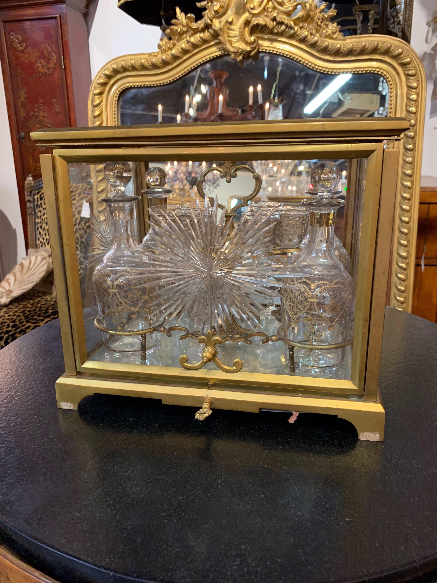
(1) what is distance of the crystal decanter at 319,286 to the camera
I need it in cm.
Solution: ~53.6 centimetres
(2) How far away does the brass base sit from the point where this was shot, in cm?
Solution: ~54.4 centimetres
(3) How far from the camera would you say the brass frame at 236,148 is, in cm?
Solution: ~48.4 centimetres
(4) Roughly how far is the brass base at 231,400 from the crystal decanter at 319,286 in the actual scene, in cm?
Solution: ~15.1 centimetres
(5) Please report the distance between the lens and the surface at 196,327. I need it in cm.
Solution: ~59.6 centimetres
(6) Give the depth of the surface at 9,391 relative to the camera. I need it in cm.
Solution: ~63.3 centimetres
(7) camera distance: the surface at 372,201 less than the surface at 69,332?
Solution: yes
